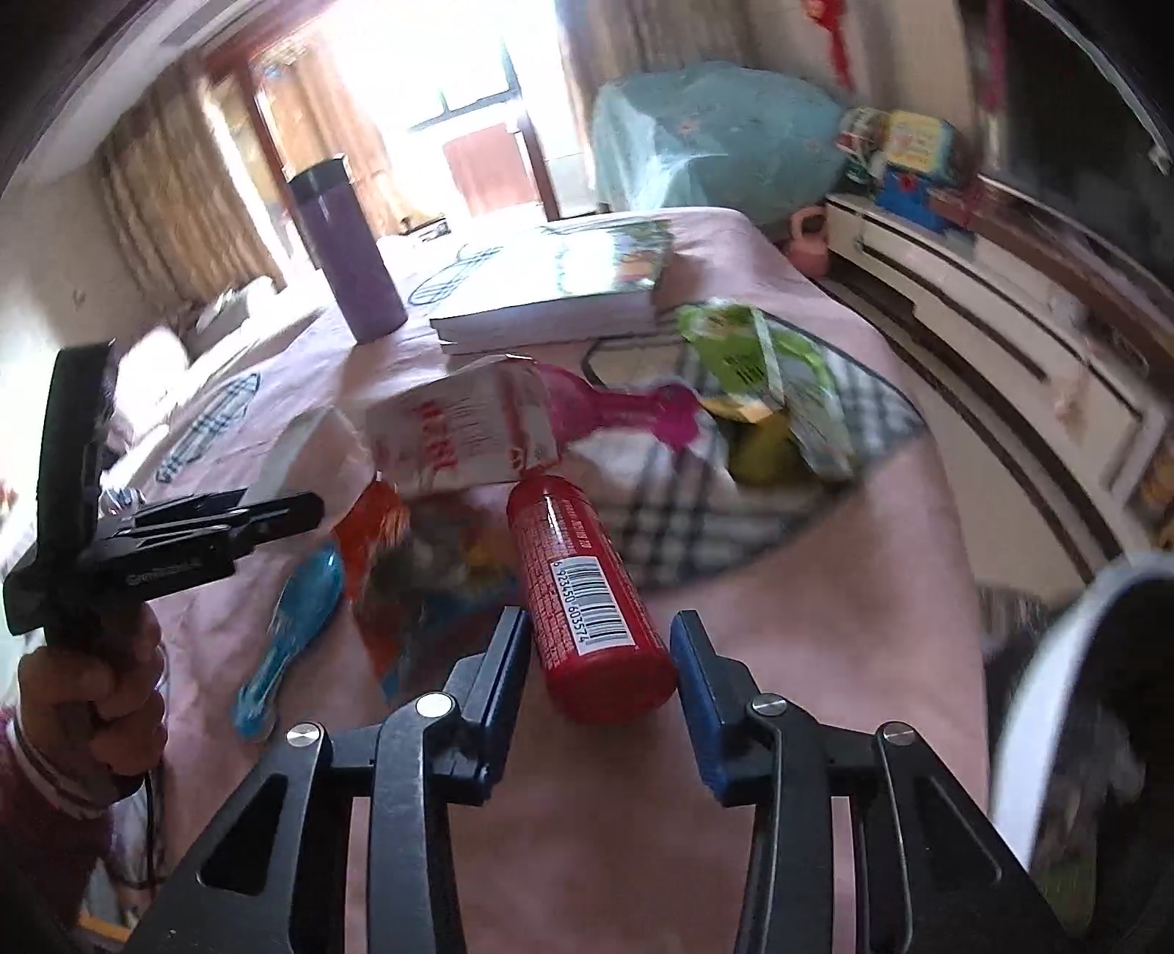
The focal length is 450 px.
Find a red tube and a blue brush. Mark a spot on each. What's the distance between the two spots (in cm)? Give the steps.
Red tube: pixel (609, 667), depth ≈ 9.3 cm
Blue brush: pixel (307, 601), depth ≈ 17.1 cm
Offset in the image plane ≈ 13.4 cm
Depth offset = 17.1 - 9.3 = 7.8 cm
Straight-line distance = √(offset in the image plane² + depth offset²) = √(13.4² + 7.8²) = 15.5 cm
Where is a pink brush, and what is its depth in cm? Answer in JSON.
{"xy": [580, 409], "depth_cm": 17.8}
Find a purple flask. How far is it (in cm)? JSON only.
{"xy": [336, 227], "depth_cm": 31.0}
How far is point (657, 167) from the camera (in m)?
1.219
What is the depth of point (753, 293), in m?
0.270
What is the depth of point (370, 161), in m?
2.408
